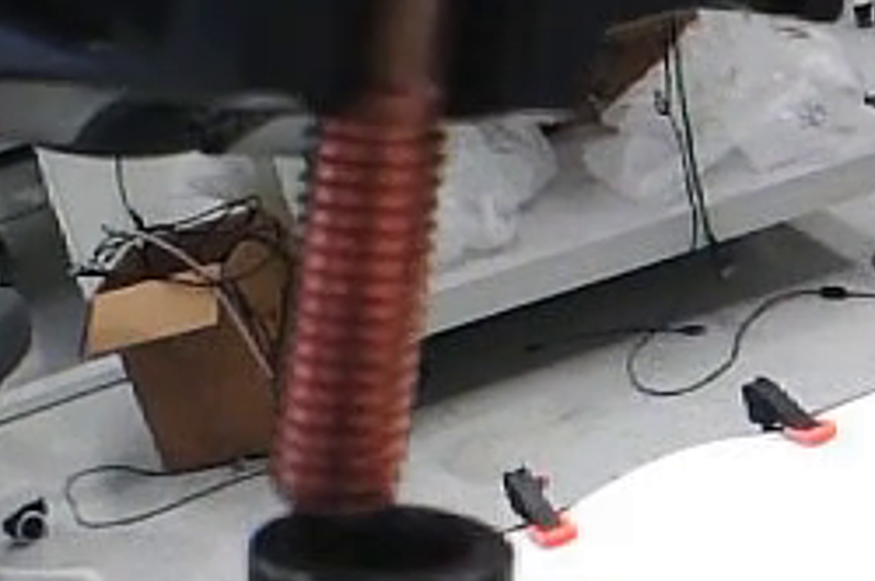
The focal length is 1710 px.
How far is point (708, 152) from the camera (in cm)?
255.2
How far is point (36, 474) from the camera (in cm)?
268.5
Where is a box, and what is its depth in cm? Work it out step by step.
Location: (194, 299)
Edges: (168, 470), (197, 227)
Size in the image = sqrt((197 - 168)**2 + (470 - 227)**2) = 245 px
Real size ~ 36.5 cm
Depth = focal length * real size / size in the image = 1710 * 36.5 / 245 = 254.8 cm
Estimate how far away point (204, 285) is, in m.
2.432
